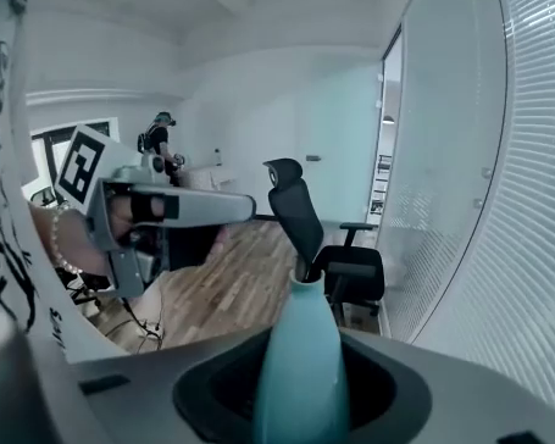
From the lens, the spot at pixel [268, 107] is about 2.434 meters away.
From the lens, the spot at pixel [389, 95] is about 1.895 meters away.
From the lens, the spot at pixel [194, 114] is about 2.798 meters away.
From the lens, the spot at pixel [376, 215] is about 2.674 meters away.
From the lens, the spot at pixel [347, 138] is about 2.263 meters away.
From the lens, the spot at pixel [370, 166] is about 2.295 meters away.
